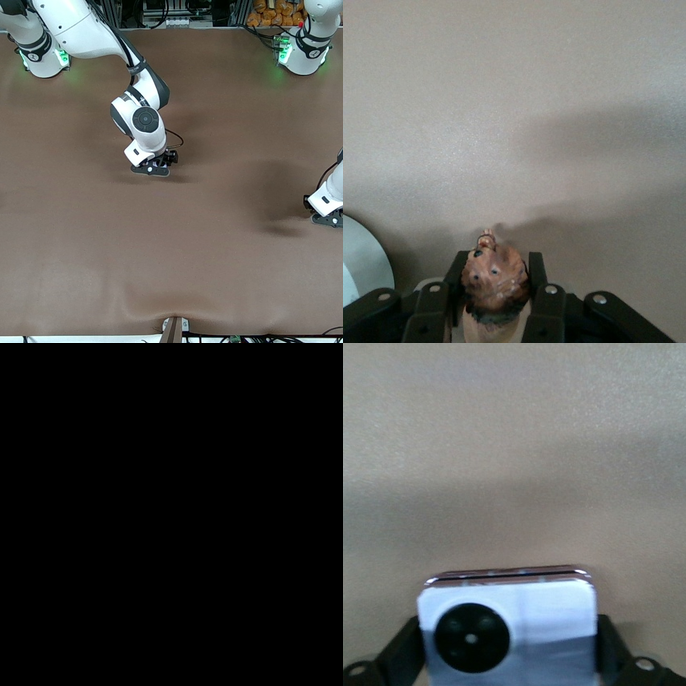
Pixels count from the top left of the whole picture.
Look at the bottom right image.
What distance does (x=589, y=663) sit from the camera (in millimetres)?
129

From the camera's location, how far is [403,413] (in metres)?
0.129

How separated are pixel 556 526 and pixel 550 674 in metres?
0.062

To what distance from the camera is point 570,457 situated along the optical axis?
0.129 metres

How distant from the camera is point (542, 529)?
0.444ft

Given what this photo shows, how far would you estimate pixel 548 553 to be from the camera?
0.451 feet

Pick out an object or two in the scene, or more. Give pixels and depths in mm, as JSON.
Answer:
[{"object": "phone", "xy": [510, 638], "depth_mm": 126}]

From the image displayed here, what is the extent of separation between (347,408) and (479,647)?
0.369 feet

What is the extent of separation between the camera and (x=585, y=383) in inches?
4.83

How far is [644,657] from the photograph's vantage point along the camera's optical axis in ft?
0.349

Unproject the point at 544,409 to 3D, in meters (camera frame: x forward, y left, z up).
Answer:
(0.126, -0.012, 0.043)

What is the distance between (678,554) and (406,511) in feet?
0.399

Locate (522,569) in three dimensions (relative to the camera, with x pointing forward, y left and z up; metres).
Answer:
(0.137, -0.004, -0.024)

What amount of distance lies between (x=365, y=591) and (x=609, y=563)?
11.2cm

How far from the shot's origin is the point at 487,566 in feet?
0.461
